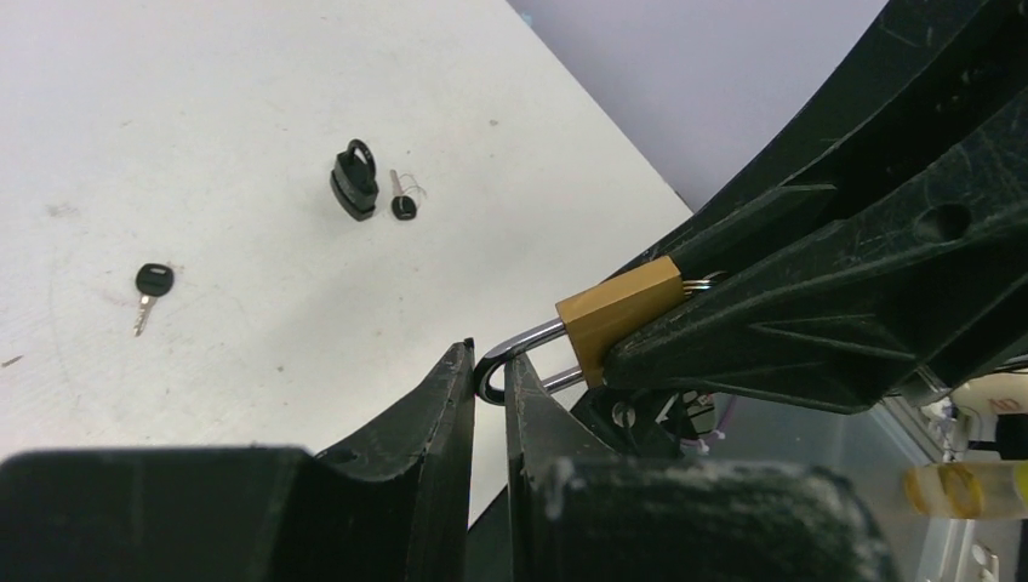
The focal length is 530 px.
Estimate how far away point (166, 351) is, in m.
0.43
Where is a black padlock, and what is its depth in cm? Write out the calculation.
Location: (354, 187)
Endpoints: (348, 145), (359, 220)
Span in the image = sqrt((359 - 348)^2 + (220 - 145)^2) = 76 px
True span ≈ 7.6 cm
Distance from the camera = focal length * true span / span in the image = 530 * 7.6 / 76 = 53.0 cm
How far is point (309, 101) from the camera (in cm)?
56.7
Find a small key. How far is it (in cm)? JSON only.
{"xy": [155, 279], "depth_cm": 44.0}
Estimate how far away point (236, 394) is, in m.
0.44
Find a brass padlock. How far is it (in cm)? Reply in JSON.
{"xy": [601, 314], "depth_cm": 12.8}
